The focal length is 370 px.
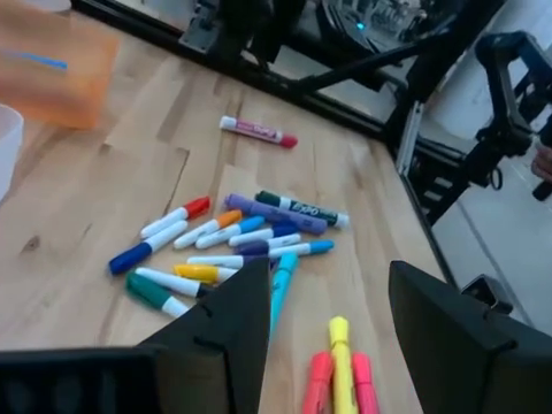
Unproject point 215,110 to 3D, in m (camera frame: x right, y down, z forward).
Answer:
(-0.089, -0.144, 0.566)

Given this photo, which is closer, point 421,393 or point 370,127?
point 421,393

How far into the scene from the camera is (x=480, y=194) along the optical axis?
3.239 metres

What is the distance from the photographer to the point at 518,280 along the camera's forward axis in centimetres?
238.7

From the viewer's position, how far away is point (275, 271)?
0.357 metres

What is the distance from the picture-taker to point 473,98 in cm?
375.5

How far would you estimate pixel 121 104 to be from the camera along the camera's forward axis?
47.7 cm

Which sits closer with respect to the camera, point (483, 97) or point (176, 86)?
point (176, 86)

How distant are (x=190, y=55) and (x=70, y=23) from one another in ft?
0.765

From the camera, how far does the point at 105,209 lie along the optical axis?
34.0 cm

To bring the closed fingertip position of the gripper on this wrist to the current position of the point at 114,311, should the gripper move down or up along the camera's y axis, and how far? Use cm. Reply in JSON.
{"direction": "down", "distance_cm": 5.5}

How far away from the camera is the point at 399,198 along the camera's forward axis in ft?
1.989

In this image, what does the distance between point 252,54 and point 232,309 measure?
73.0 centimetres

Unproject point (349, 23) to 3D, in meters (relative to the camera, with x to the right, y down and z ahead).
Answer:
(0.220, -0.550, 1.104)

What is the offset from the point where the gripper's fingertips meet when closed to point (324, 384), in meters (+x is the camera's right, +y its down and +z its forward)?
(0.020, 0.115, 0.171)

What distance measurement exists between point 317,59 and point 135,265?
827 millimetres

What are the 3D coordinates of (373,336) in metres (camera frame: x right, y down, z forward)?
(0.095, 0.126, 0.356)

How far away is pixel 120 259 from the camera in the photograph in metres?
0.297

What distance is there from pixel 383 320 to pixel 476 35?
54.2cm

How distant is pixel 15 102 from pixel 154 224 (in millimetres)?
192

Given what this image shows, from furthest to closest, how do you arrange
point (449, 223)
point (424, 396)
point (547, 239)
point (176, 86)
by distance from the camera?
point (547, 239) > point (449, 223) > point (176, 86) > point (424, 396)

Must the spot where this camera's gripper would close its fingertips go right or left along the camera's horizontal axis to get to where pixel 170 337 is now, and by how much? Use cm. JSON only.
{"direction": "left", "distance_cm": 3.5}

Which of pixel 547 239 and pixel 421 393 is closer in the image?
pixel 421 393

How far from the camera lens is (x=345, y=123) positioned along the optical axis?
743mm

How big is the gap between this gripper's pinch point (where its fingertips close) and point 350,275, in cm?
31.5

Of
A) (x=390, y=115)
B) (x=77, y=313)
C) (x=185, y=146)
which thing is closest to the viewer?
(x=77, y=313)

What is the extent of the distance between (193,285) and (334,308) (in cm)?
14.1
